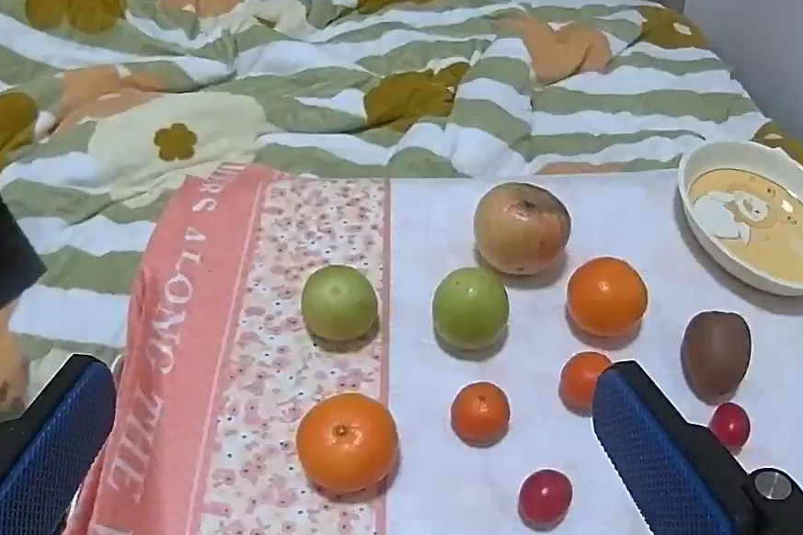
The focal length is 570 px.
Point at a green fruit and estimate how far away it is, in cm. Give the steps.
Position in the image: (470, 303)
Edge pixels: (470, 267), (470, 349)
Span in pixels = 349 - 267 = 82 px
Actual span: about 5.4 cm
Distance = focal length * actual span / span in pixels = 570 * 5.4 / 82 = 37.5 cm
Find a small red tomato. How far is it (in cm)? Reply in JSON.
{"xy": [546, 490], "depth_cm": 27.8}
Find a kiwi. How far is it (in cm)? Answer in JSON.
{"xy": [716, 341], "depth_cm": 32.3}
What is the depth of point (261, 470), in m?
0.317
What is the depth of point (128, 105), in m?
0.884
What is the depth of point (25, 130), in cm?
89.2
